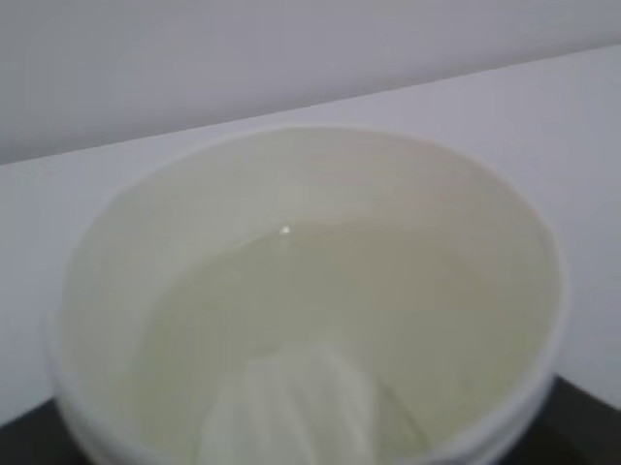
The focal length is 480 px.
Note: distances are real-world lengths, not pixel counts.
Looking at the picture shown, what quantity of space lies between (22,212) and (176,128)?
10.3cm

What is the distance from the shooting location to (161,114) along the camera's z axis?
29.0 centimetres

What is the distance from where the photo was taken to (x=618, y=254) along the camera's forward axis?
18.5cm

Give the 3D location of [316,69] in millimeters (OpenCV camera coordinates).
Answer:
(4, -96, 310)

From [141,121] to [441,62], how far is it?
21.0 centimetres

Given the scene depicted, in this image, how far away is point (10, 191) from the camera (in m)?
0.244

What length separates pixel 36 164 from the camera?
265 mm

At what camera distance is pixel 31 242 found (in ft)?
0.679

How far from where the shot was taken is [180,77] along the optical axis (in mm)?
281

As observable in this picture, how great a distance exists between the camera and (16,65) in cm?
24.9

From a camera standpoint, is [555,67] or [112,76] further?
[555,67]

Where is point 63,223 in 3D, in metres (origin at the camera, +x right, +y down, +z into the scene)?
(-0.112, 0.003, 0.218)

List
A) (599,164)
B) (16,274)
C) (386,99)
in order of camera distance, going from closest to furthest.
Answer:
(16,274) → (599,164) → (386,99)

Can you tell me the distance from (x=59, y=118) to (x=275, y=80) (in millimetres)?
127

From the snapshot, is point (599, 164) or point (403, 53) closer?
point (599, 164)

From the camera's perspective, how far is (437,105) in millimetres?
309

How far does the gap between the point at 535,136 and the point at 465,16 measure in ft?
0.362
